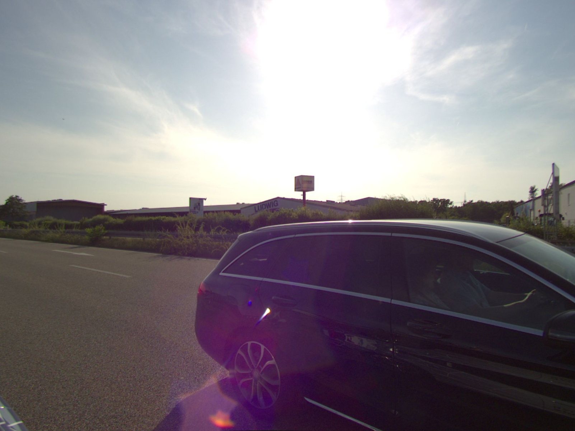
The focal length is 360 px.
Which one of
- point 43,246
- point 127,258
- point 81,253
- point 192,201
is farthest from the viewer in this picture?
point 192,201

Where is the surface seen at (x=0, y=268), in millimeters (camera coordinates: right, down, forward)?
(-9260, 1659, 11169)

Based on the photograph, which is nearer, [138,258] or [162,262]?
[162,262]

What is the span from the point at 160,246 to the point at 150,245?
0.63 meters

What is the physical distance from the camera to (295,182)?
5026cm

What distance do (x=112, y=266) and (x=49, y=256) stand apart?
18.9ft

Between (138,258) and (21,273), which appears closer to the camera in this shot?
(21,273)

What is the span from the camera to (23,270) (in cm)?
1077

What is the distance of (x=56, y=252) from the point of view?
17169mm

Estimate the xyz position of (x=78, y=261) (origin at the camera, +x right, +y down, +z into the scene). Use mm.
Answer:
(-7744, 1656, 12936)

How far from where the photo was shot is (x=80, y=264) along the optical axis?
12.1m

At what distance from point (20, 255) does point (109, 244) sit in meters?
4.36

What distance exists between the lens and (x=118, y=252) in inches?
642

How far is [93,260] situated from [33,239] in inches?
743

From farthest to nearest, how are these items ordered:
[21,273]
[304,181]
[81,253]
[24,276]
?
[304,181]
[81,253]
[21,273]
[24,276]

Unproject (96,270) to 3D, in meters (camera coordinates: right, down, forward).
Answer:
(-5.67, 1.59, 10.37)

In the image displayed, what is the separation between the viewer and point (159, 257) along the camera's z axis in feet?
45.2

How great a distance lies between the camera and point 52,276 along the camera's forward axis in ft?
30.9

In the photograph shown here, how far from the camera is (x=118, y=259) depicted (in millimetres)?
13423

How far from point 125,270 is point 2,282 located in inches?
116

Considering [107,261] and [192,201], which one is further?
[192,201]

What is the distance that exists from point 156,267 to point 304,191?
39433mm

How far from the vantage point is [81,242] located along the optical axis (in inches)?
856
